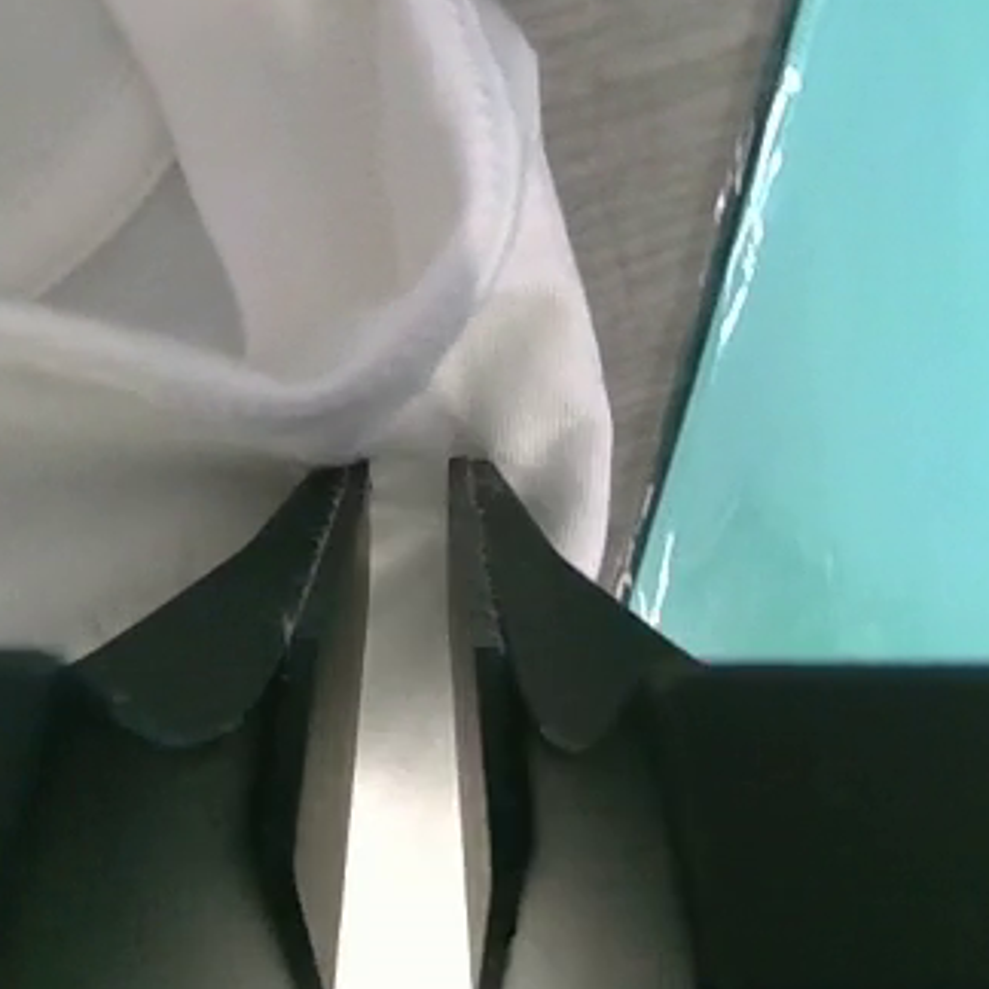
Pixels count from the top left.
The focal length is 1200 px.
| the white cloth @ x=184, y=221 side relative to gripper (left/right) | left |
| approach-axis distance from the gripper tips to the white cloth | 1.1 cm |
